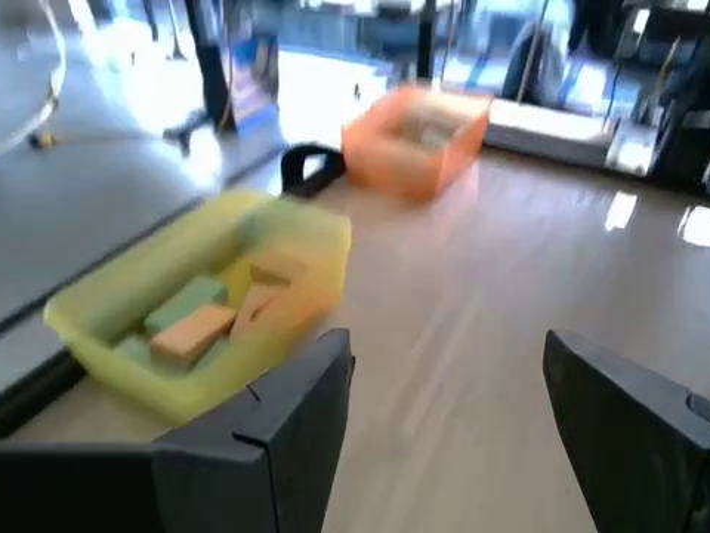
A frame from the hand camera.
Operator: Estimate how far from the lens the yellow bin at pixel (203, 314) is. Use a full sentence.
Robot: From the viewpoint of this photo, the yellow bin at pixel (203, 314) is 0.363m away.
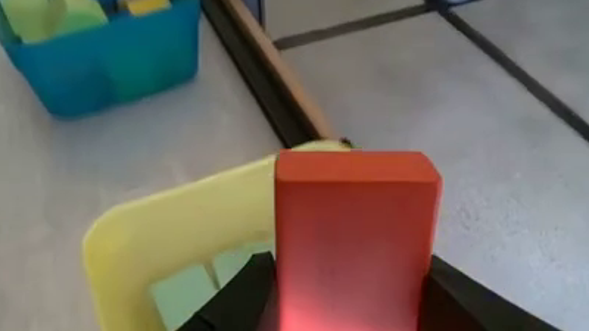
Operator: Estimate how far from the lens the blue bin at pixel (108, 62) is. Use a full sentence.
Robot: From the viewpoint of this photo, the blue bin at pixel (108, 62) is 0.314m away.
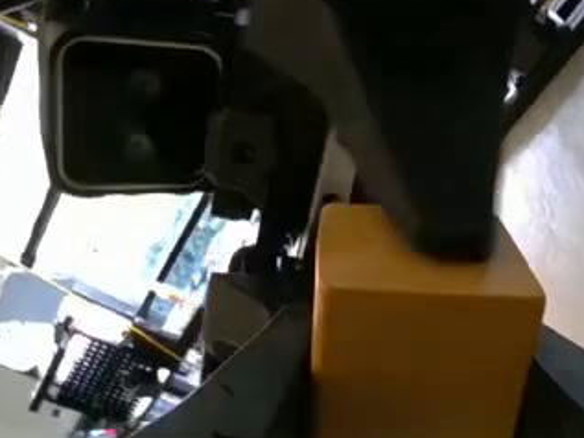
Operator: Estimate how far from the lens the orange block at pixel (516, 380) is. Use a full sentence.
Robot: From the viewpoint of this photo, the orange block at pixel (516, 380) is 0.079m away.
